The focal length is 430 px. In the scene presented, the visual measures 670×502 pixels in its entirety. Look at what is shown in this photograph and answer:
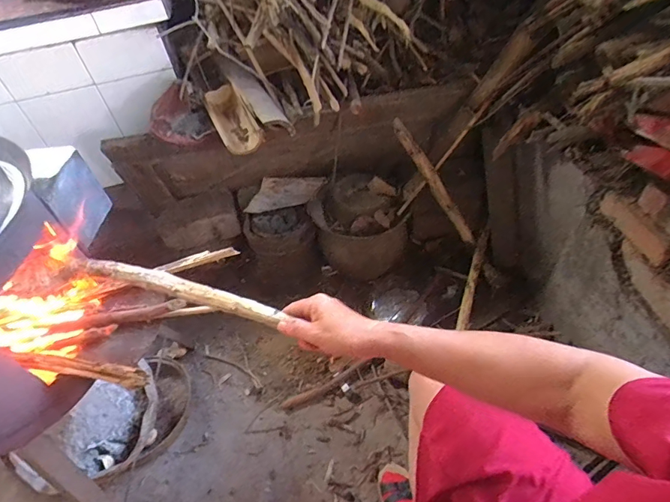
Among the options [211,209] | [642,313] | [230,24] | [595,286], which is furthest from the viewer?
[211,209]

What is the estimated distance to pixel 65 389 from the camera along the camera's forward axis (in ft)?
2.373

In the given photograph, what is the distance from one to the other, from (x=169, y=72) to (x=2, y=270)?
29.85 inches

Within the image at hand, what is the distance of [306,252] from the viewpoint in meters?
1.251

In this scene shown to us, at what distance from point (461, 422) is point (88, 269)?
21.85 inches

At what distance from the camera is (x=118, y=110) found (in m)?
1.170

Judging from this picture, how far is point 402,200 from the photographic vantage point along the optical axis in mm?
1163

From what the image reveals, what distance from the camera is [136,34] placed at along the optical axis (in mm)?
1032

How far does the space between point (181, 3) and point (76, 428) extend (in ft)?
3.378

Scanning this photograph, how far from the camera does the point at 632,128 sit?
762mm

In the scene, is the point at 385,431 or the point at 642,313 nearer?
the point at 642,313

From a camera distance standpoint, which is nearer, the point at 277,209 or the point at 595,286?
the point at 595,286

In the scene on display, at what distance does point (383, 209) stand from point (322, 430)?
57.2 centimetres

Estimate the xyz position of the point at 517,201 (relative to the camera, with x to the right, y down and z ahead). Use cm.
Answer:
(46.9, -12.7, 110.5)

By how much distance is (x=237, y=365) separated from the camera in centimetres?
113.8

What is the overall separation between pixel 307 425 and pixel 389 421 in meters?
0.196

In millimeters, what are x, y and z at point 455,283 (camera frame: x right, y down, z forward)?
(352, 95, 1254)

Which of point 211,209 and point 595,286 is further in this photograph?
point 211,209

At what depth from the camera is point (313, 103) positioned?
0.919 metres

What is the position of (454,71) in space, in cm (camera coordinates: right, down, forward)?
(31.1, -46.9, 112.1)

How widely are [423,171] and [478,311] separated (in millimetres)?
493

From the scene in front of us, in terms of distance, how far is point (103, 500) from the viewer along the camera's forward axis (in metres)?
0.795

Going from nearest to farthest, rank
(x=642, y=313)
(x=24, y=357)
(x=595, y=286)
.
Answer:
(x=24, y=357)
(x=642, y=313)
(x=595, y=286)
